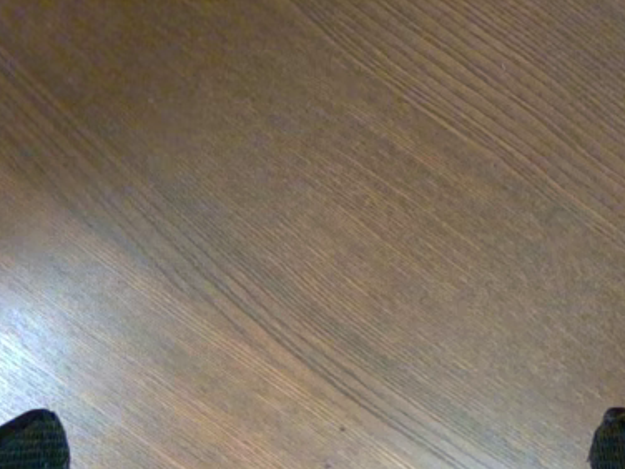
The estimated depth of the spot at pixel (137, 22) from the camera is thirty-one centimetres.
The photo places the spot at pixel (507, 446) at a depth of thirty-one centimetres.
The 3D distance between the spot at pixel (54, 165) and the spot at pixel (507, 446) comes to thirty-two centimetres.
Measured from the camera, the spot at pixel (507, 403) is thirty-one centimetres away.
